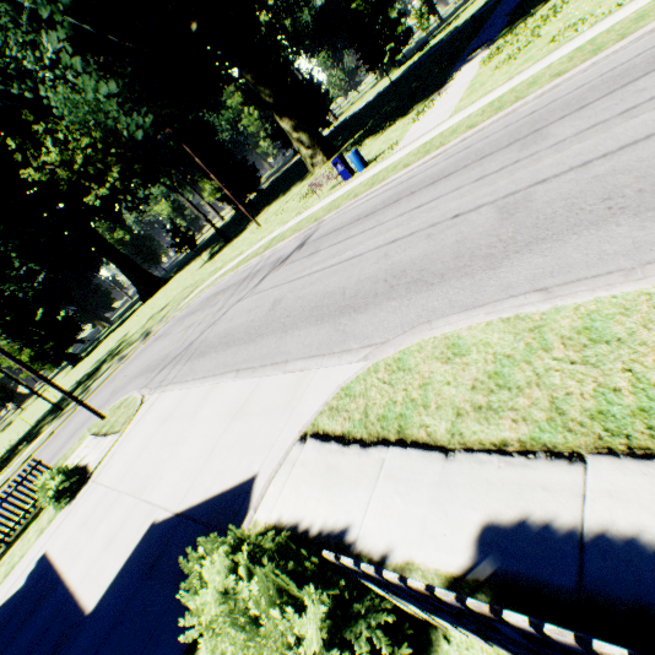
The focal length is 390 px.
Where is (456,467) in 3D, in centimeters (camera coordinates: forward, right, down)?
(402, 135, 146)

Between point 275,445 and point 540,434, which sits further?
point 275,445

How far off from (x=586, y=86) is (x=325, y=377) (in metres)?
9.09

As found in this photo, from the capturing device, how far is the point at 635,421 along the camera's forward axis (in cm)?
313

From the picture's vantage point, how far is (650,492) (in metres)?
2.75

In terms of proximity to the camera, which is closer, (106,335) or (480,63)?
(480,63)

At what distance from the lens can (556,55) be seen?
1155 cm

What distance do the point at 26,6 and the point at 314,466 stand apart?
2387 centimetres

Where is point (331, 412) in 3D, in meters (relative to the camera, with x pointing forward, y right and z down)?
(6.27, 0.08, 1.35)

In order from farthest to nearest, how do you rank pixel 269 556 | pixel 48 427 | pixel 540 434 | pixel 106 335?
pixel 106 335 → pixel 48 427 → pixel 269 556 → pixel 540 434

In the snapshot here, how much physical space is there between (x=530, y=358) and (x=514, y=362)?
7.2 inches

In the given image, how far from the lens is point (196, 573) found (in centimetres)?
488

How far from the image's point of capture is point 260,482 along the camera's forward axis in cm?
636

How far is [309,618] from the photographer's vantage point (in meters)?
3.42

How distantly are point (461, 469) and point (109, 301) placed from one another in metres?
88.3

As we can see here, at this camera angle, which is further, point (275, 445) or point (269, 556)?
point (275, 445)

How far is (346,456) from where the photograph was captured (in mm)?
5307

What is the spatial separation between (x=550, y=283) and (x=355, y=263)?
20.2 feet

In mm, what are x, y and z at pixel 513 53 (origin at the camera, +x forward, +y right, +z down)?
(15728, 7802, -11499)

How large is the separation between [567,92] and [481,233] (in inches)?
214

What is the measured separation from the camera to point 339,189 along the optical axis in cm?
1979

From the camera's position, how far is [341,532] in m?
4.47

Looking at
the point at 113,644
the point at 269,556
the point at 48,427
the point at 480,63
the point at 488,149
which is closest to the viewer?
the point at 269,556
